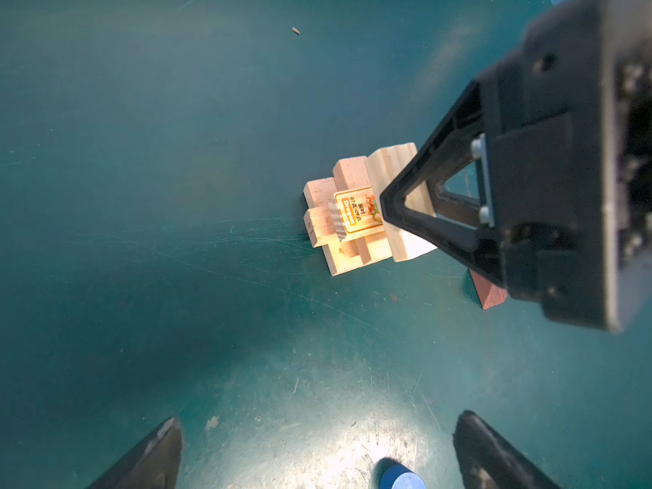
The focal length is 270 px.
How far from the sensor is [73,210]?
180 millimetres

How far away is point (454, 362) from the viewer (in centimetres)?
23.7

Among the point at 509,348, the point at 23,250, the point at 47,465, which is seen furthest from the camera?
the point at 509,348

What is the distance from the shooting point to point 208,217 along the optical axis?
0.678ft

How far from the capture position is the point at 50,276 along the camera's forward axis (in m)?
0.165

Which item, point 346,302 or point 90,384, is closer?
point 90,384

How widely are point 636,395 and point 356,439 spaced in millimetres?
331

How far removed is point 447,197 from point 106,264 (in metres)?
0.214

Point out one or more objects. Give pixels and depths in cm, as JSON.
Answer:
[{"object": "orange printed label", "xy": [350, 212], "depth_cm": 17.8}, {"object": "pale striped bar", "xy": [391, 165], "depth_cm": 15.2}]

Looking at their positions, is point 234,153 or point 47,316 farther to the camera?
point 234,153

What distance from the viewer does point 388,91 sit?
305 mm

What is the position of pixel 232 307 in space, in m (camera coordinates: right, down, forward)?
(-0.068, 0.044, 0.193)

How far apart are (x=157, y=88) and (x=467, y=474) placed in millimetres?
291

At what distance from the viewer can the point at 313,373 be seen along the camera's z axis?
0.197 meters

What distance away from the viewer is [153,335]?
17.2cm

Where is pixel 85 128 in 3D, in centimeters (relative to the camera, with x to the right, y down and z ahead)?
(-17.2, -7.7, 19.8)

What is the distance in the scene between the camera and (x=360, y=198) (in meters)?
0.182

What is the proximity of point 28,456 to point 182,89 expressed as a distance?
0.249m
